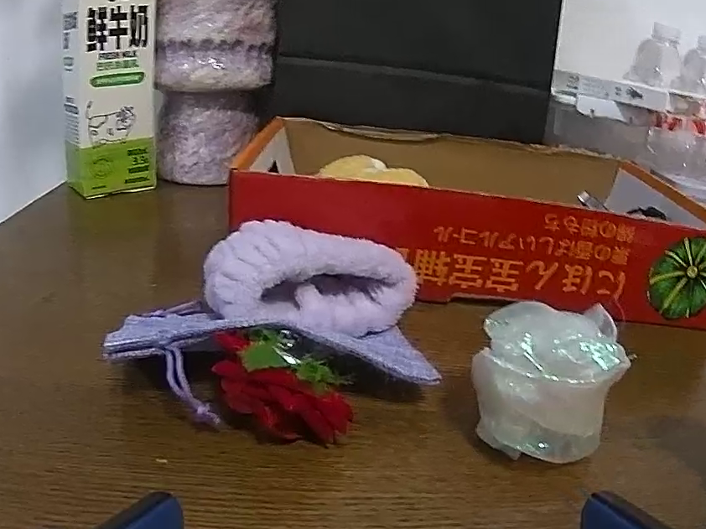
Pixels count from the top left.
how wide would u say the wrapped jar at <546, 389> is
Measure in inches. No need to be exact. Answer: From the image, the width of the wrapped jar at <546, 389> is estimated at 2 inches.
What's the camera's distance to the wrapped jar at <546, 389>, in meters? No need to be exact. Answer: Relative to the camera, the wrapped jar at <546, 389> sits at a depth of 0.22 meters.
